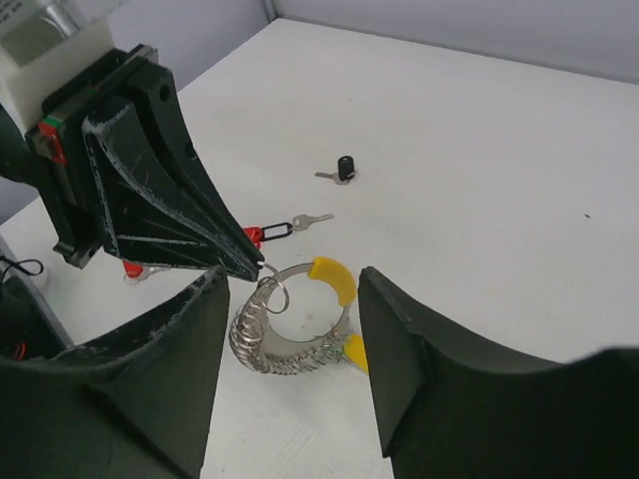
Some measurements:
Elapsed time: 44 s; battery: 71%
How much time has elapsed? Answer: 44 seconds have elapsed.
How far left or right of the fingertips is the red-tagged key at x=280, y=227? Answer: 2.1 cm left
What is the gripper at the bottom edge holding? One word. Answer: Nothing
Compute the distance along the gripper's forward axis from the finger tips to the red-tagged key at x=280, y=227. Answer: 25.3 cm
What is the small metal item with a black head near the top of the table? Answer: It is a key.
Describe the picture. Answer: Black gripper fingers frame a white table with a few keys and a curved, silvery ribbed piece with yellow parts, while another black gripper reaches in from the left.
